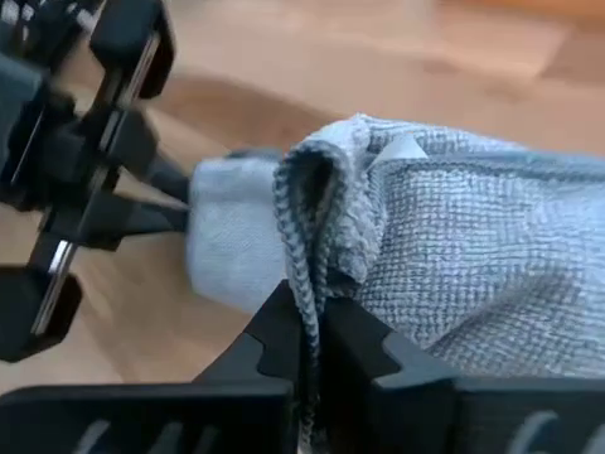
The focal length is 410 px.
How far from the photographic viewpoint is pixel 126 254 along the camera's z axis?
0.866 ft

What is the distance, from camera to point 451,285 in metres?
0.10

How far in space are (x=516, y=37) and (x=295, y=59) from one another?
12.2cm

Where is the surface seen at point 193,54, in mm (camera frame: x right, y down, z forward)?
(-88, -137, 321)

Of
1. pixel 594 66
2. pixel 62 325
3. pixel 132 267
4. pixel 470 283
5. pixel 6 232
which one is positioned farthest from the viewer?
pixel 6 232

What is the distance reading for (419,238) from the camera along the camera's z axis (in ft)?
0.35

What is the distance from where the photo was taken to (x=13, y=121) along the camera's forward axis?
151 millimetres

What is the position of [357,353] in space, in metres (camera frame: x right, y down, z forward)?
(0.009, 0.021, 0.068)

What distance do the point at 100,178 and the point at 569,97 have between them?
0.20 metres

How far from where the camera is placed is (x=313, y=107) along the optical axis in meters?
0.23

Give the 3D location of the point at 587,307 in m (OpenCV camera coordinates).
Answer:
(0.069, 0.019, 0.105)

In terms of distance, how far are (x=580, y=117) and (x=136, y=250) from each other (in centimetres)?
24.2

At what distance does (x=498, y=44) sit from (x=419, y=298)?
15.1 centimetres

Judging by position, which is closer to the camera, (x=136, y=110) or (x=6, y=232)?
(x=136, y=110)

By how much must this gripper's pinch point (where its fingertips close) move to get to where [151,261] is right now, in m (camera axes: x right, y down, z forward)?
(-0.096, 0.003, 0.140)

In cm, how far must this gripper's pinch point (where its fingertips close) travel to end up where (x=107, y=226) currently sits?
11.9

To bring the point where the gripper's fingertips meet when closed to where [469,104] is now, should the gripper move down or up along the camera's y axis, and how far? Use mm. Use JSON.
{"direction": "up", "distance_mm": 74}

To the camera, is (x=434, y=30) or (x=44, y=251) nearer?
(x=44, y=251)

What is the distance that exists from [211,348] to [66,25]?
0.42 metres

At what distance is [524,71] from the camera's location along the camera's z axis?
0.18 metres

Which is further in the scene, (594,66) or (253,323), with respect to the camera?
(594,66)

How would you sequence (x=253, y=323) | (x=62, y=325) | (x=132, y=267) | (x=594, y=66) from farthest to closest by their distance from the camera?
(x=132, y=267)
(x=62, y=325)
(x=594, y=66)
(x=253, y=323)

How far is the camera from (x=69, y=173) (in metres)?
0.18

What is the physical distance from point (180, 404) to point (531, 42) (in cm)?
21.2

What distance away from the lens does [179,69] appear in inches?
12.72

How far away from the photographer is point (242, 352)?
0.218 ft

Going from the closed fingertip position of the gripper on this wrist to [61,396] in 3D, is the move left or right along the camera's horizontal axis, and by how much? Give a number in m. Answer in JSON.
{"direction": "left", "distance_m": 0.022}
